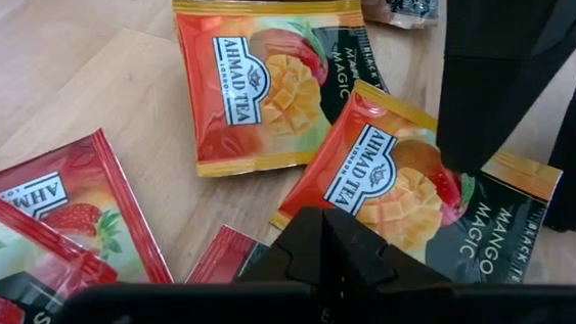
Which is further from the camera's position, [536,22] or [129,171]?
[129,171]

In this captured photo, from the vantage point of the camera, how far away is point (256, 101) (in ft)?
0.36

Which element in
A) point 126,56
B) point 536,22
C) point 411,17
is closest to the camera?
point 536,22

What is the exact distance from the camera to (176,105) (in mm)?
120

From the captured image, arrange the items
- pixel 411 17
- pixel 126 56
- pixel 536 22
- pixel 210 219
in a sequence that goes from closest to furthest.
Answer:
pixel 536 22 < pixel 210 219 < pixel 126 56 < pixel 411 17

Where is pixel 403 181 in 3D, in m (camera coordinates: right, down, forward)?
(0.036, 0.006, 0.105)

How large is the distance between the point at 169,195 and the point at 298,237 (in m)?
0.04

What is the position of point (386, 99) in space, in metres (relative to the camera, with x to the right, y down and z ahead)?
(0.035, -0.022, 0.117)

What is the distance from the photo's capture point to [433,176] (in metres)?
0.11

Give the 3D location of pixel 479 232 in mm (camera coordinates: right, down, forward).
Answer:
(58, 21, 100)

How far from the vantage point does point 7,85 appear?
0.11 m

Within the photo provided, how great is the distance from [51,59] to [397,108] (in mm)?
128

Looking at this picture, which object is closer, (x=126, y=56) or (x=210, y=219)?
(x=210, y=219)

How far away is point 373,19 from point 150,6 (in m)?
0.10

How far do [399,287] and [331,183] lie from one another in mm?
49

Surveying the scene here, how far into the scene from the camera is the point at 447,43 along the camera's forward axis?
0.304 feet

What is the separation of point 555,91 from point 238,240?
0.534 feet

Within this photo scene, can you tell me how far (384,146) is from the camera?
10.9cm

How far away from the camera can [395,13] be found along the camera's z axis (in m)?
0.16

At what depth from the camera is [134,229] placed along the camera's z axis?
90mm

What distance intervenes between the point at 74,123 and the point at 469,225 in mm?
131

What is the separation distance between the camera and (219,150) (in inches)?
4.08

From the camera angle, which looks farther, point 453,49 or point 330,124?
point 330,124
